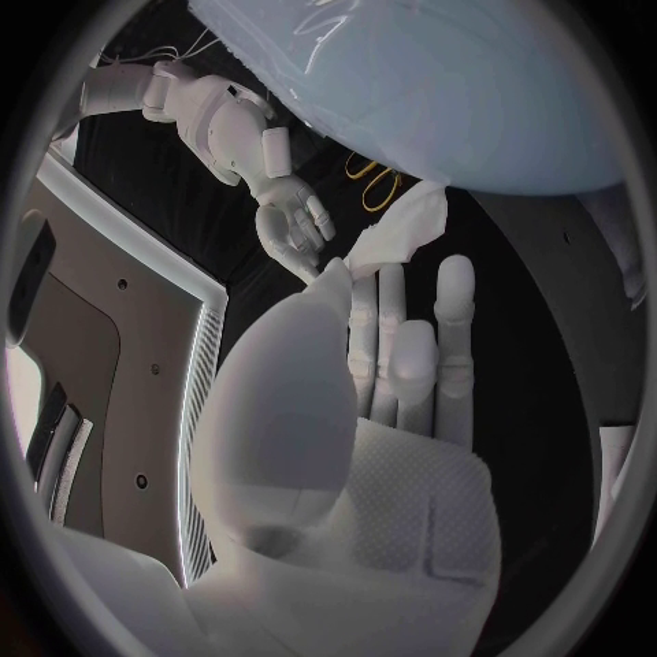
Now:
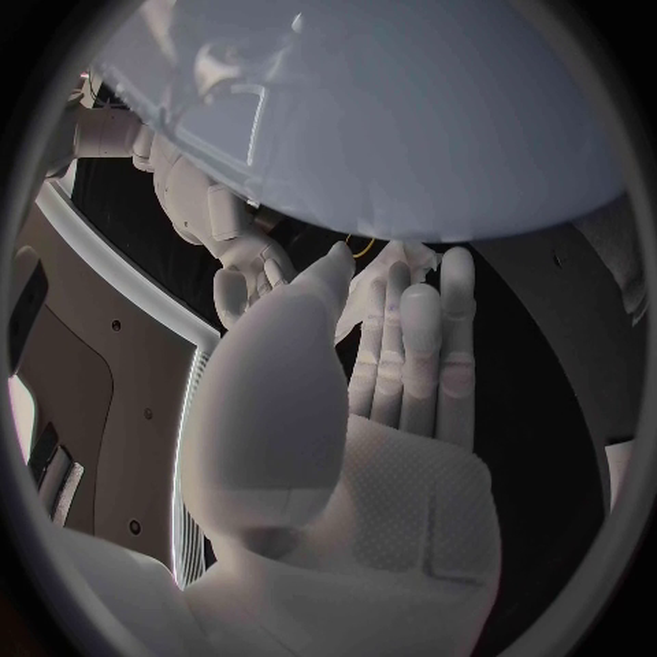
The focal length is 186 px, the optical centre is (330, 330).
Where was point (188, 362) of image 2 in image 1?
[194, 317]
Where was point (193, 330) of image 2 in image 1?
[199, 286]
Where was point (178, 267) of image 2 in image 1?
[185, 223]
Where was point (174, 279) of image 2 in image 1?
[180, 235]
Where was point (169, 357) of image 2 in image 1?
[175, 314]
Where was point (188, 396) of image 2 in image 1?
[194, 351]
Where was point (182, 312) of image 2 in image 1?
[188, 268]
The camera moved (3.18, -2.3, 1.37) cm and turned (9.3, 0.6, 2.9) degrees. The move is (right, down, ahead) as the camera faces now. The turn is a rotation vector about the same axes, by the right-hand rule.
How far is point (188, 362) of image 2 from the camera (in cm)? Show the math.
Match in image 1: (194, 317)
Lens distortion: too large to triangulate
Depth by eye ≈ 107.3 cm
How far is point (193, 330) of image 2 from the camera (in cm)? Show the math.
Match in image 1: (199, 286)
Lens distortion: too large to triangulate
Depth by eye ≈ 117.1 cm
